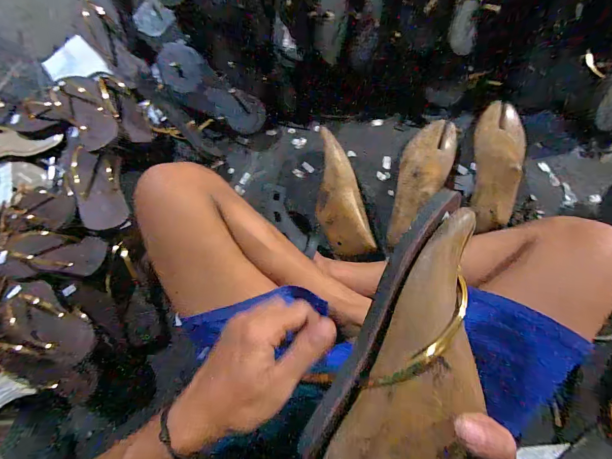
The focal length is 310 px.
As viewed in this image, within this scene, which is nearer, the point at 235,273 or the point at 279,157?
the point at 235,273

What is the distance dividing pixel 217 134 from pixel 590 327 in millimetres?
656

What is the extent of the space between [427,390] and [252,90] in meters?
0.570

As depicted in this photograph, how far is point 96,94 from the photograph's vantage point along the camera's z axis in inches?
23.84

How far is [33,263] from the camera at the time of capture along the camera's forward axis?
0.546 metres

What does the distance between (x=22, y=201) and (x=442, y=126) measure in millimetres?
833

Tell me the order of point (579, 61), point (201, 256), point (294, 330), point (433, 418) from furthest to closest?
point (579, 61) > point (201, 256) > point (294, 330) > point (433, 418)

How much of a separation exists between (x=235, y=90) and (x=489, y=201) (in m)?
0.491

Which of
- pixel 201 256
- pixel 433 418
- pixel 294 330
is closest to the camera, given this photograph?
pixel 433 418

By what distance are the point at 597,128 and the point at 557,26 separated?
0.179 meters

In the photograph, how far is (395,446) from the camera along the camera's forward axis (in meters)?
0.220

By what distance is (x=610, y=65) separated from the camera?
1.593ft

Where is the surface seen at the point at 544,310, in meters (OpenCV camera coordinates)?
(0.311, 0.106, 0.410)

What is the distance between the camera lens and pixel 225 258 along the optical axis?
1.397 ft

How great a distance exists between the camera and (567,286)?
1.301 ft

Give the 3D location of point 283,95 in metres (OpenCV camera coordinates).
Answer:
(-0.043, -0.256, 0.601)

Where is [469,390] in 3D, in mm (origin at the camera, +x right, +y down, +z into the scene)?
(114, 112, 218)

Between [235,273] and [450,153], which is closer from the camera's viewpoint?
[235,273]

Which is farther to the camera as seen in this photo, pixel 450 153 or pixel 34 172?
pixel 34 172

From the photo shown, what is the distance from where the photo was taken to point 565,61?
509mm

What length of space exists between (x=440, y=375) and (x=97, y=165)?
0.635 meters

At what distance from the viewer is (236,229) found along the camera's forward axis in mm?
431

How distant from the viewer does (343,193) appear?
534 millimetres
